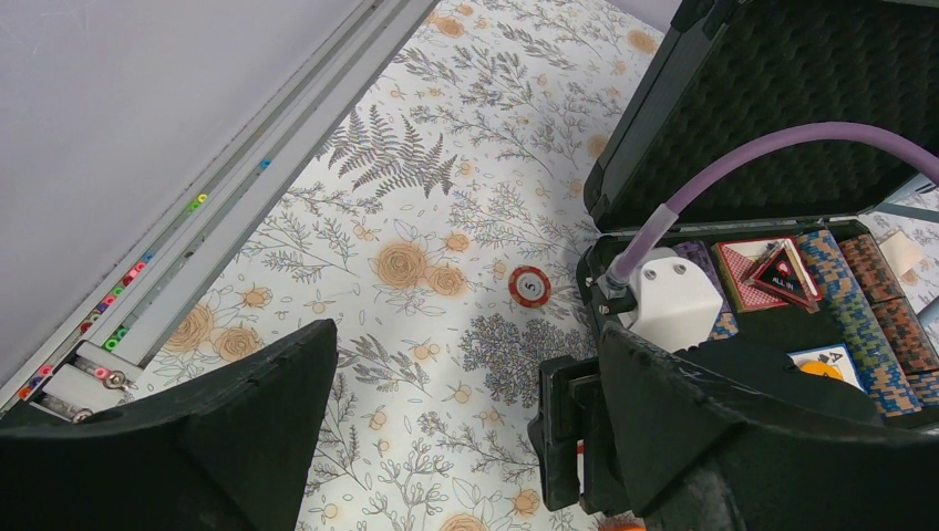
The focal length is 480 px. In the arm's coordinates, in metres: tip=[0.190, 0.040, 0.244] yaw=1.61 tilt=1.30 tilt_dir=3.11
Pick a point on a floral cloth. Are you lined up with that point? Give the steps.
Floral cloth: at (432, 201)
Going straight down, the gripper lands at: (394, 420)
Offset right in the picture ≈ 0.023 m
Offset up in the picture ≈ 0.195 m
Picture right, in the arm's axes = (cos(yaw), sin(yaw)) = (cos(1.61), sin(1.61)) = (-0.039, 0.999)
Picture up, in the arm's axes = (-sin(yaw), cos(yaw)) = (-0.999, -0.039)
Move = offset right × picture right + offset up × picture up = 0.023 × (-0.039, 0.999) + 0.195 × (-0.999, -0.039) = (-0.196, 0.015) m
Target = tip + move = (0.190, 0.040) + (-0.196, 0.015) = (-0.006, 0.055) m
Distance to move = √((-0.196)² + 0.015²) = 0.197 m
Lined up (within 0.02 m)? 0.197 ≥ 0.02, so no
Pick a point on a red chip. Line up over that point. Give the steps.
Red chip: at (529, 284)
Going straight down, the gripper lands at: (394, 420)
Offset right in the picture ≈ 0.114 m
Offset up in the picture ≈ 0.121 m
Picture right, in the arm's axes = (cos(yaw), sin(yaw)) = (cos(1.61), sin(1.61)) = (-0.039, 0.999)
Picture up, in the arm's axes = (-sin(yaw), cos(yaw)) = (-0.999, -0.039)
Move = offset right × picture right + offset up × picture up = 0.114 × (-0.039, 0.999) + 0.121 × (-0.999, -0.039) = (-0.125, 0.109) m
Target = tip + move = (0.190, 0.040) + (-0.125, 0.109) = (0.065, 0.149) m
Distance to move = √((-0.125)² + 0.109²) = 0.166 m
Lined up before moving (within 0.02 m)? 0.166 ≥ 0.02, so no
